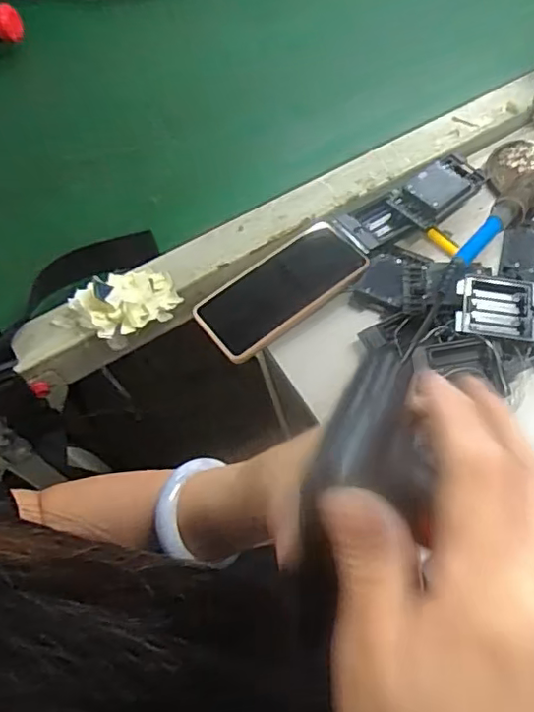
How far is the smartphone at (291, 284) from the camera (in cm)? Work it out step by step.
Edge pixels: (212, 340), (350, 238)
Real span parallel to the image plane ≈ 16.3 cm
Span in pixels = √((350 − 212)² + (340 − 238)²) = 172 px
Focal length ≈ 580 px
Depth = focal length × real span ÷ span in pixels = 580 × 16.3 ÷ 172 = 55.0 cm
